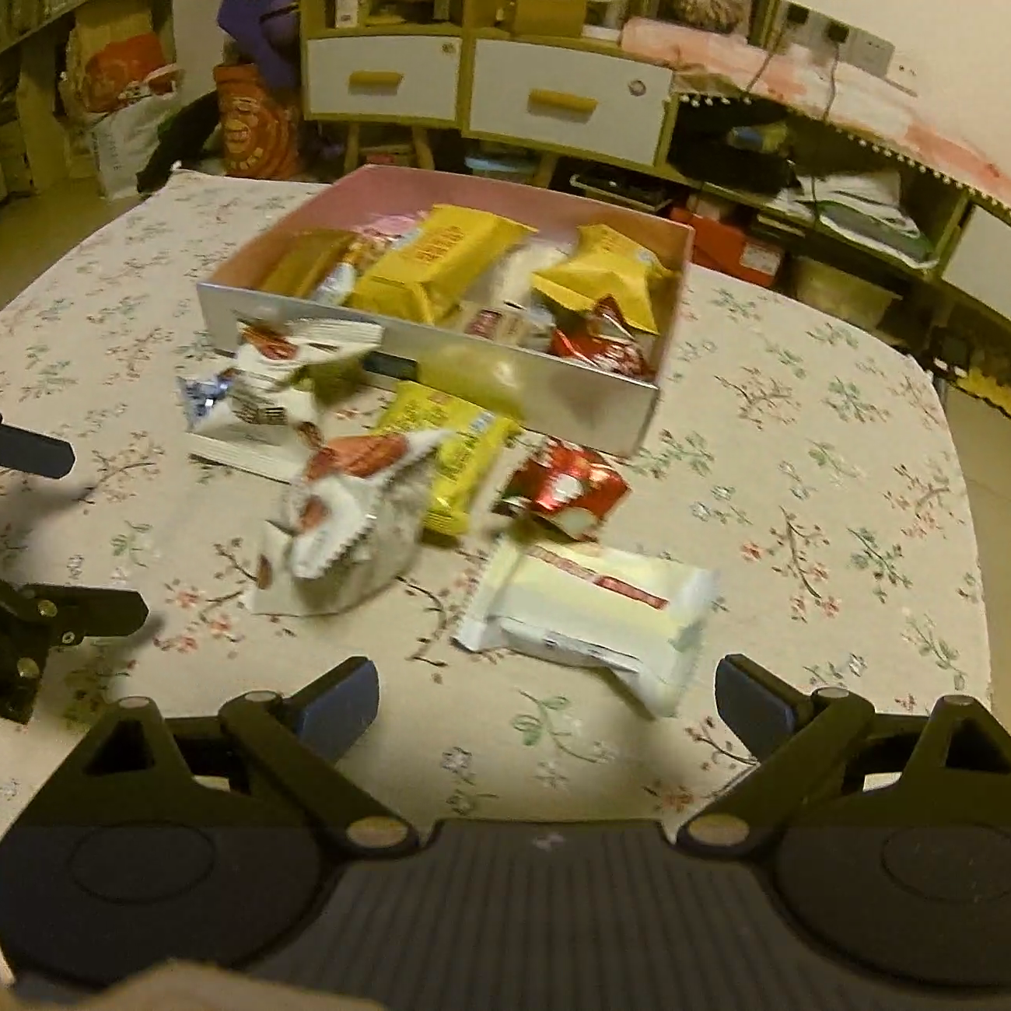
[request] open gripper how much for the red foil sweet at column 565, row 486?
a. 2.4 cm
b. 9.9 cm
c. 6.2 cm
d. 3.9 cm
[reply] d
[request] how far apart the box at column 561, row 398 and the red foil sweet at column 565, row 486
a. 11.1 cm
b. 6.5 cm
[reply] b
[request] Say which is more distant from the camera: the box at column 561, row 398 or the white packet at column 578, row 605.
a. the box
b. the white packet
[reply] a
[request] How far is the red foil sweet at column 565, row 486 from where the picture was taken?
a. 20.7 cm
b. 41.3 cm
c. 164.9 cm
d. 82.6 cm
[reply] a
